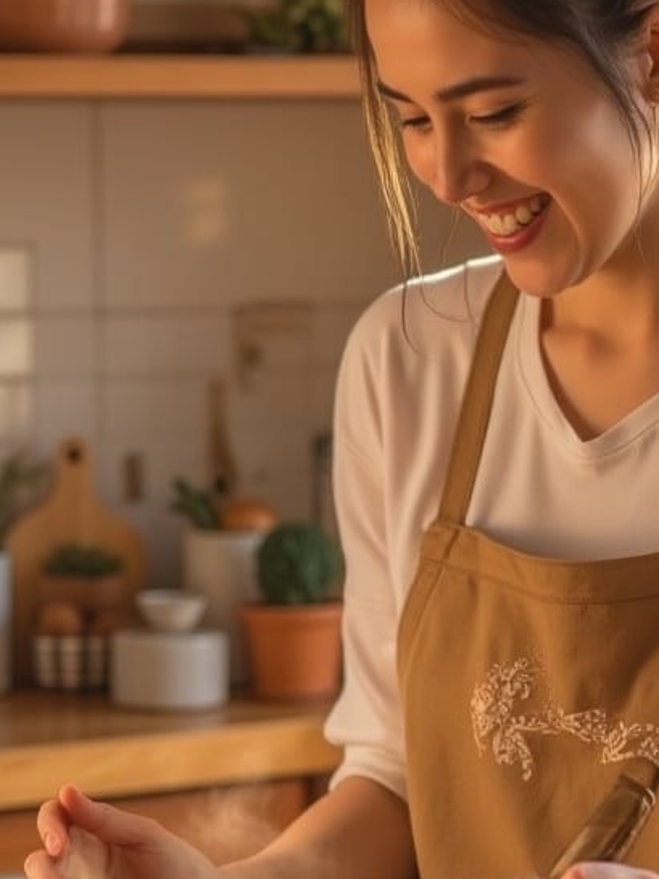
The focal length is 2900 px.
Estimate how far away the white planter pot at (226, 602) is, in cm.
367.4
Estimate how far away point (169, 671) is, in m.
3.455
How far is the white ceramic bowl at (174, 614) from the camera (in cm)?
351.0
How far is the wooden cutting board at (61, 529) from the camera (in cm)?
369.9
